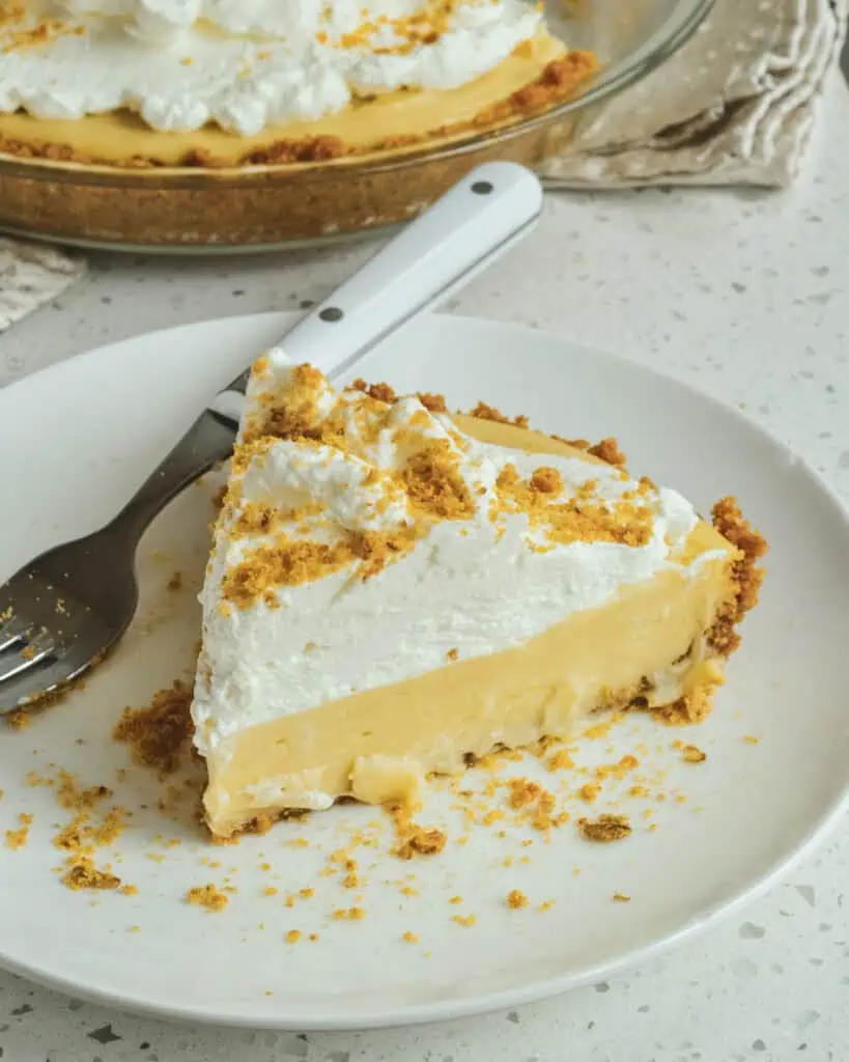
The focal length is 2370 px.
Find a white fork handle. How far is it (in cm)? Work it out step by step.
Location: (420, 267)
Endpoints: (295, 360), (533, 175)
Apparent size = √((533 − 295)² + (360 − 175)²) = 301 px
Real size ≈ 6.6 cm
Depth = focal length × real size / apparent size = 2370 × 6.6 / 301 = 52.0 cm
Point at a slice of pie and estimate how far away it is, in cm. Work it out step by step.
Location: (439, 597)
Endpoints: (205, 626), (761, 550)
Apparent size = √((761 − 205)² + (626 − 550)²) = 561 px
Real size ≈ 10.4 cm
Depth = focal length × real size / apparent size = 2370 × 10.4 / 561 = 43.9 cm
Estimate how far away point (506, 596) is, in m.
0.436
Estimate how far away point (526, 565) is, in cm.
43.5
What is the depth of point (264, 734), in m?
0.429
